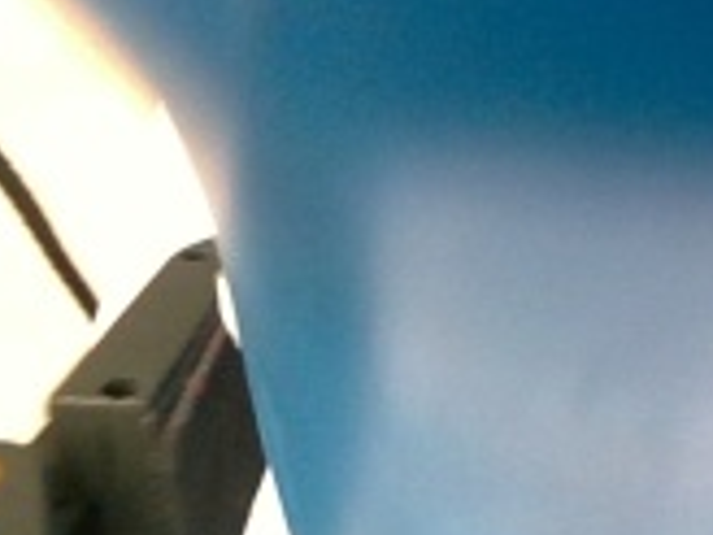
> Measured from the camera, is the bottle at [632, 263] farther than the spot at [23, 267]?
No.
